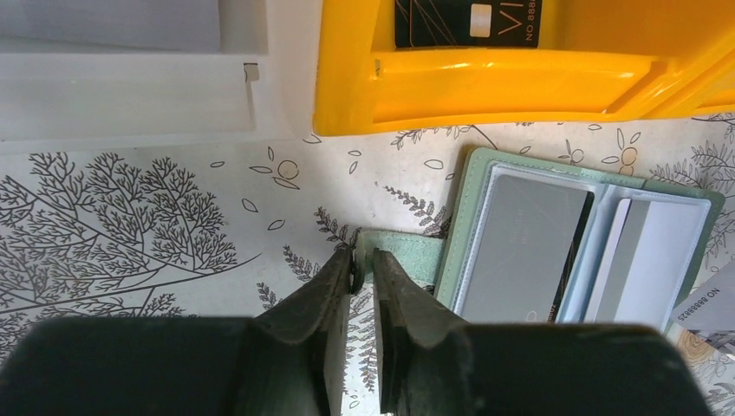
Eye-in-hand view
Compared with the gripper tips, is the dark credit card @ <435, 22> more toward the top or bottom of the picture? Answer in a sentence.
The dark credit card @ <435, 22> is closer to the top edge than the gripper tips.
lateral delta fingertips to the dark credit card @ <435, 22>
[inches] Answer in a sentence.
Compared with the fingertips, the dark credit card @ <435, 22> sits off to the side by 1.0 inches right.
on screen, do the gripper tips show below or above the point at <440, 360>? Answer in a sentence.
In the photo, the gripper tips are above the point at <440, 360>.
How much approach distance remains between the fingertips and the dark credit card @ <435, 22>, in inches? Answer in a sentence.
For the fingertips to be even with the dark credit card @ <435, 22>, the arm must advance 2.2 inches.
